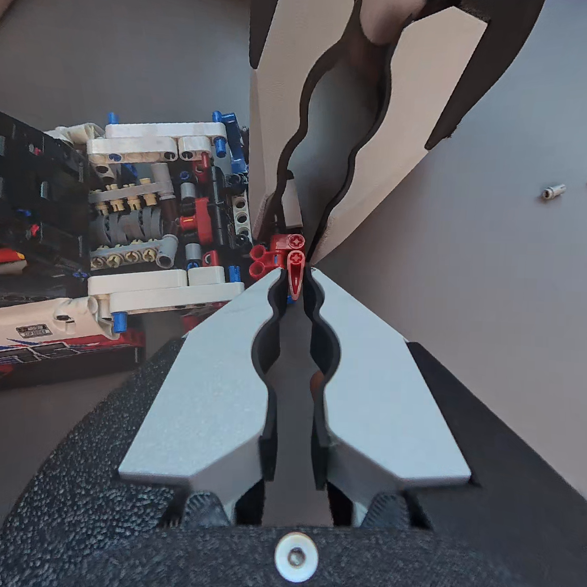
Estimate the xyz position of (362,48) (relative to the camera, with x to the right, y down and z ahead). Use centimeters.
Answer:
(4.0, -14.1, 21.5)

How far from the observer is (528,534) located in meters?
0.054

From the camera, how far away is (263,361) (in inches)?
3.99

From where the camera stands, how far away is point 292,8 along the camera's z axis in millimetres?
127

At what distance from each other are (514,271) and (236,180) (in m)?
0.145

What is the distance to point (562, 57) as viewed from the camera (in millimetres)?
209

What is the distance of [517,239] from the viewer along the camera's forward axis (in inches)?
7.20

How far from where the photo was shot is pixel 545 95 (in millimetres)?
203

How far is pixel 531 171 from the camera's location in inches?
7.56

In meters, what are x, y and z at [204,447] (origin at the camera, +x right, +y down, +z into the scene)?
(-0.017, 0.030, 0.067)

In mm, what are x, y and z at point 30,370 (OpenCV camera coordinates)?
(-131, 39, 180)

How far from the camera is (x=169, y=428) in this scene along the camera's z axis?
71 millimetres

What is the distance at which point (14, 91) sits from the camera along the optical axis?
0.780ft
